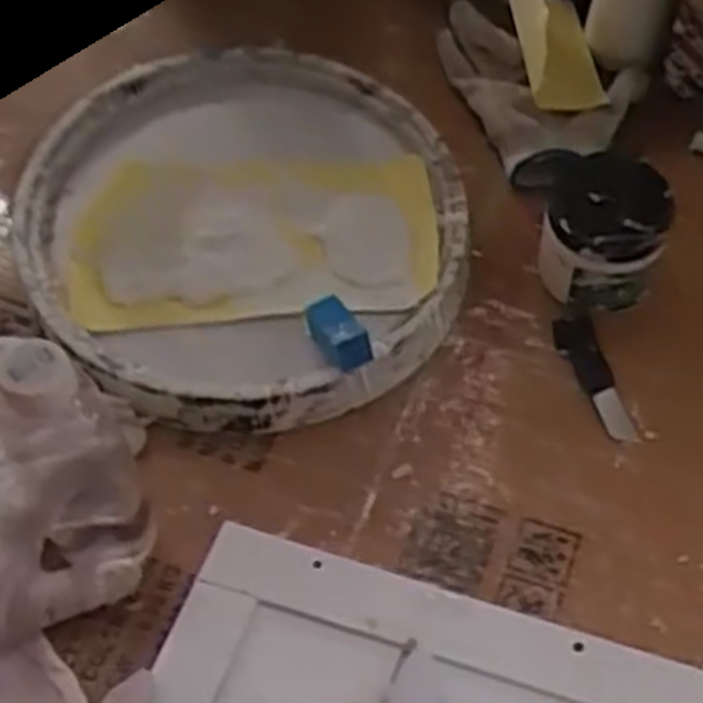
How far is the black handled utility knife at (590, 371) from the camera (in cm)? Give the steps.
Edge pixels: (566, 314), (618, 442)
Real size across the line of sight ≈ 9.3 cm
Size in the image = √((618 − 566)² + (442 − 314)²) = 138 px
Focal length ≈ 1070 px
Distance = focal length × real size / size in the image = 1070 × 9.3 / 138 = 72.1 cm
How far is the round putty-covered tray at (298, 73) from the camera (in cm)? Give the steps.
Edge pixels: (10, 238), (470, 238)
Real size across the line of sight ≈ 33.2 cm
Size in the image = 470 − 10 = 460 px
Distance = focal length × real size / size in the image = 1070 × 33.2 / 460 = 77.2 cm
